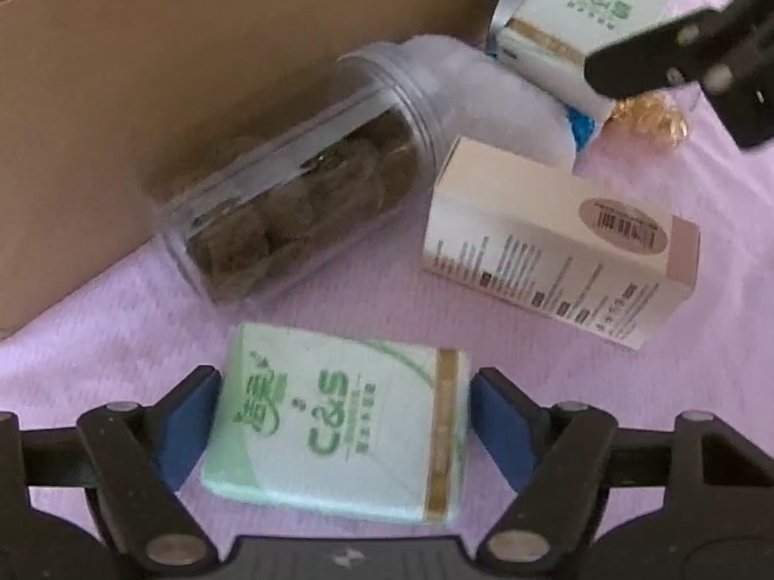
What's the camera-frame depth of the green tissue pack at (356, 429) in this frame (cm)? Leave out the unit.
13.0
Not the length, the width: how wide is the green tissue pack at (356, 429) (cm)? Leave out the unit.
5.9
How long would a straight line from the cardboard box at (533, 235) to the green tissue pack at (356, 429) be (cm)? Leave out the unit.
6.7
